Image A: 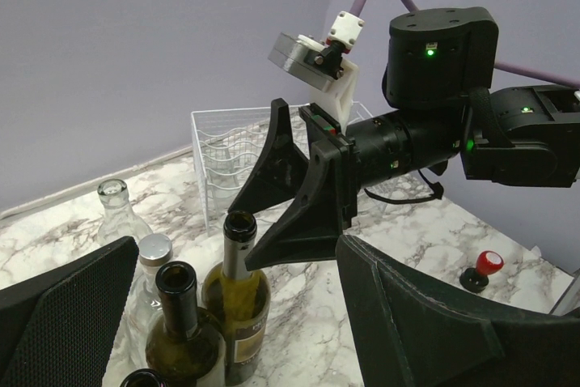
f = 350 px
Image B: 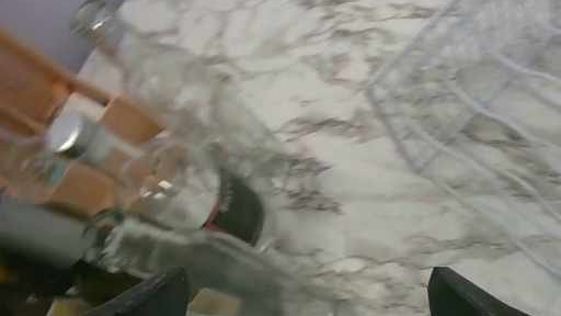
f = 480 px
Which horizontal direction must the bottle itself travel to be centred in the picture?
right
